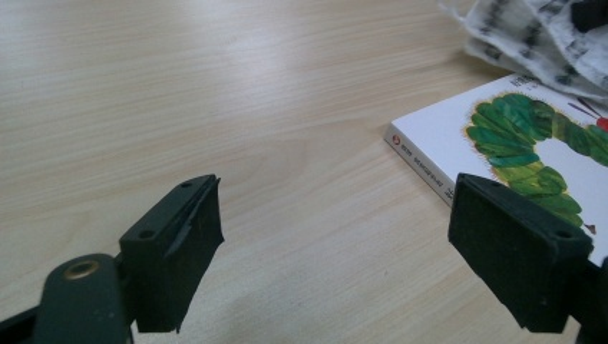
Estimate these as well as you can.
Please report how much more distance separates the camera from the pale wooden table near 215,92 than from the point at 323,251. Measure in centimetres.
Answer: 6.3
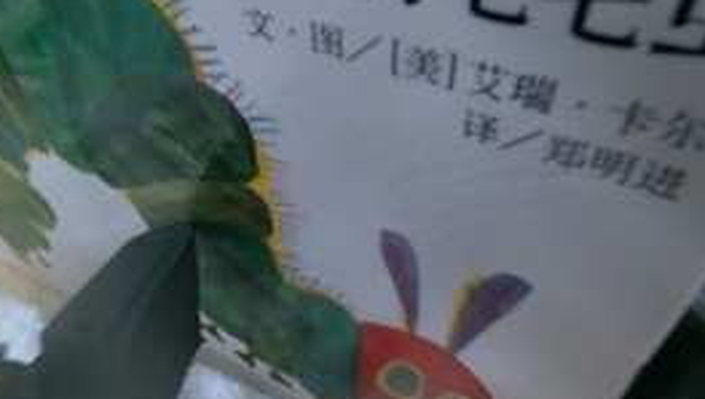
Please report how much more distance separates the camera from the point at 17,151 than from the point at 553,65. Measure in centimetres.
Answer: 6.7
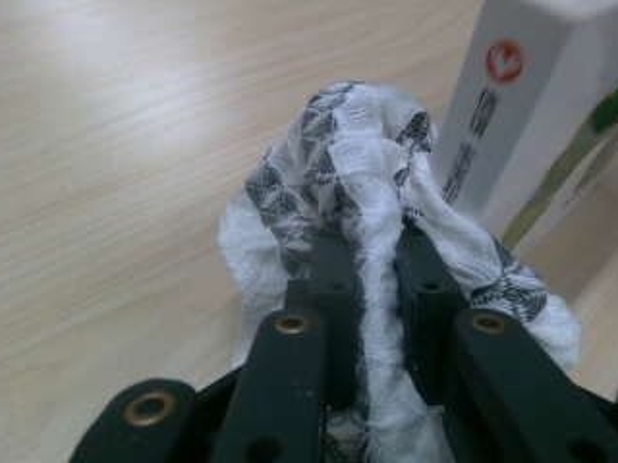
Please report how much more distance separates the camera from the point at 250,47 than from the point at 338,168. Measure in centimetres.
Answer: 18.8
